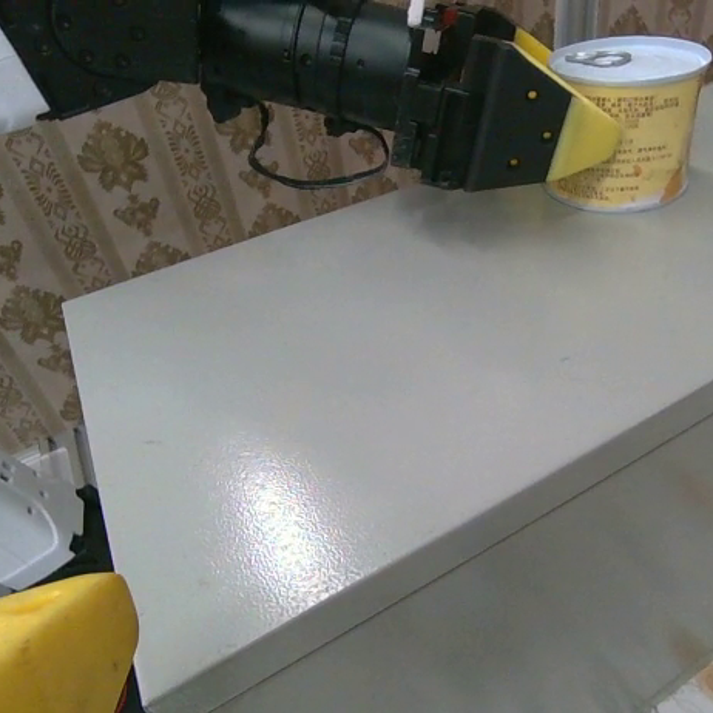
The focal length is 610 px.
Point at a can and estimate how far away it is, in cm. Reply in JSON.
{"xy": [641, 77], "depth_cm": 25.8}
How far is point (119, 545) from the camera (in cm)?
17.1
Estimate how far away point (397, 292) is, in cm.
26.0
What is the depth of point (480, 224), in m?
0.300
